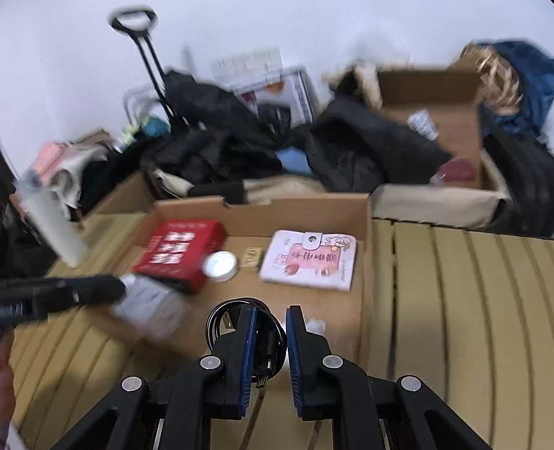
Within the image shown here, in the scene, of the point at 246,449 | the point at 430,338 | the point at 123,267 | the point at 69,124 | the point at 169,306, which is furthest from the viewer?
the point at 69,124

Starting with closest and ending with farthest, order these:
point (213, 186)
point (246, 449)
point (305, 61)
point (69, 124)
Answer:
point (246, 449) < point (213, 186) < point (305, 61) < point (69, 124)

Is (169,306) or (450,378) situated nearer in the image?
(450,378)

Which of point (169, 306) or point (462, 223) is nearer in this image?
point (169, 306)

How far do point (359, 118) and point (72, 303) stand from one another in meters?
0.365

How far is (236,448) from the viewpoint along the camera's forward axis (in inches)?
6.46

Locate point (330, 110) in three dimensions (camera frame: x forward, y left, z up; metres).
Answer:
(0.336, -0.076, 0.163)

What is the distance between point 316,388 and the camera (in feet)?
0.225

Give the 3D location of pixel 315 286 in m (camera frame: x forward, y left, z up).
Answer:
(0.275, -0.042, -0.066)

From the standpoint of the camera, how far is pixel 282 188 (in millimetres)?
433

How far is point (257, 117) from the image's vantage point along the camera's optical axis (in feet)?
2.357

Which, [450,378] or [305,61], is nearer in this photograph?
[450,378]

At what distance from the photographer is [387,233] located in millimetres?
331

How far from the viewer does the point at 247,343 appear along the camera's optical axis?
8.9 cm

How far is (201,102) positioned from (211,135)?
19.5 centimetres

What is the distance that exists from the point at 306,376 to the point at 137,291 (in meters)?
0.269

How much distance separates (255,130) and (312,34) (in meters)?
0.366

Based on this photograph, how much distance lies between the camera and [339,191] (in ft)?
1.182

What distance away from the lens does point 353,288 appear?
27.0 cm

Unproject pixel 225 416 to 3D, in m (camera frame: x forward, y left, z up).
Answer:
(0.062, 0.016, -0.058)

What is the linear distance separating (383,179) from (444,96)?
224 mm

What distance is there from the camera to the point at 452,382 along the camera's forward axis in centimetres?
16.8

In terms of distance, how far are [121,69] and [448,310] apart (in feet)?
4.272
